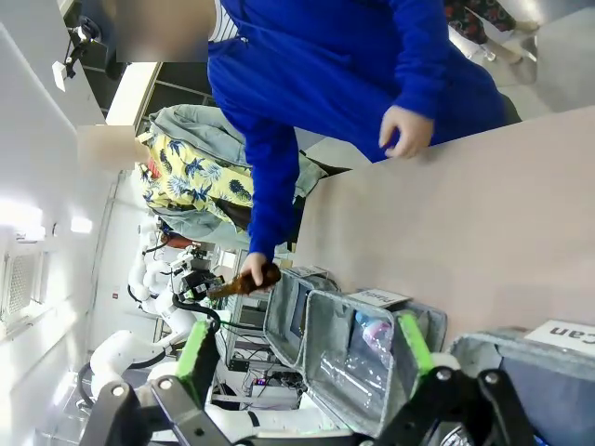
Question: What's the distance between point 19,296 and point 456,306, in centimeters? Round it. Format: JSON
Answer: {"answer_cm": 321}

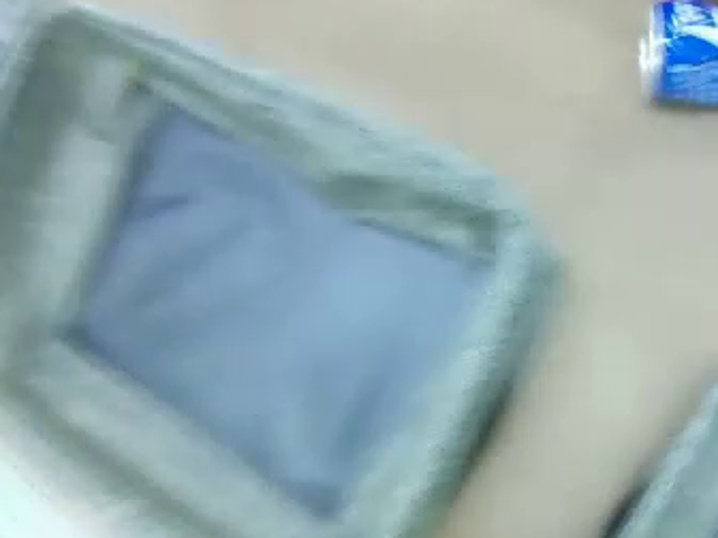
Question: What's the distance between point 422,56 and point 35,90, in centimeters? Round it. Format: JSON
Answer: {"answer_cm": 22}

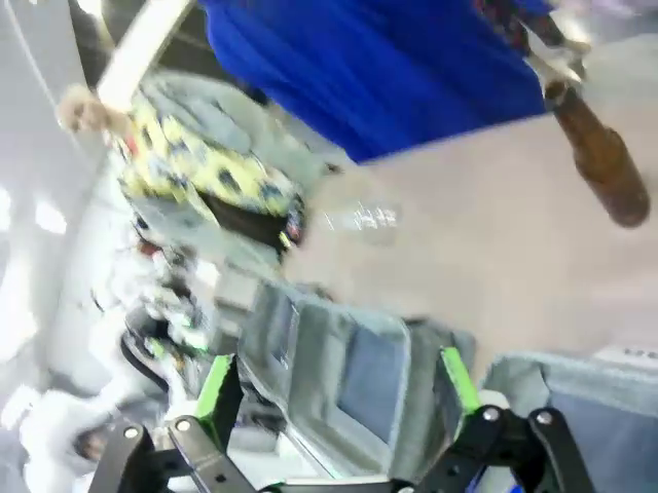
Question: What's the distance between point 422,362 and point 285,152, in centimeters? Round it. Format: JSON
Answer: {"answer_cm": 79}

